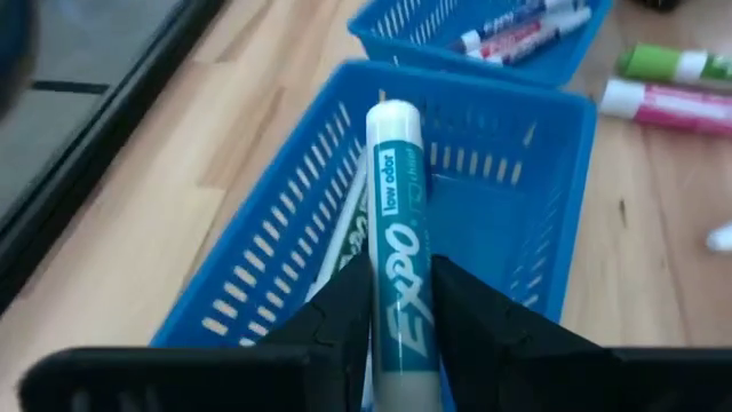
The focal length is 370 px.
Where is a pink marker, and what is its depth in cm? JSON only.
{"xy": [687, 110], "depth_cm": 18.6}
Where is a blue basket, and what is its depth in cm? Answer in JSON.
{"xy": [405, 29], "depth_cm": 23.4}
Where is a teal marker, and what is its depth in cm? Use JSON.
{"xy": [405, 366], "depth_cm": 8.2}
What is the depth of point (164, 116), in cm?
26.8
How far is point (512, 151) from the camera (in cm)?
17.2
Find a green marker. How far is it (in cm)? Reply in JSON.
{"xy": [654, 63], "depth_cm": 21.0}
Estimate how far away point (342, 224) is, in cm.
17.5
